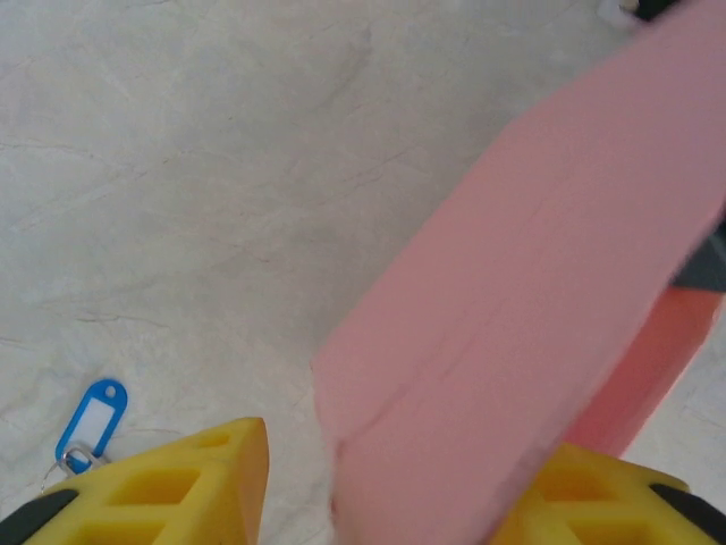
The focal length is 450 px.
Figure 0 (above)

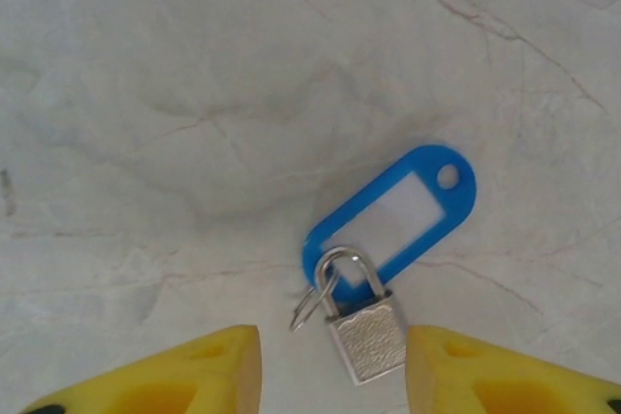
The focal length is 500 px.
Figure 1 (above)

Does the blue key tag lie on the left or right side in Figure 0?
left

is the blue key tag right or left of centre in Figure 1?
right

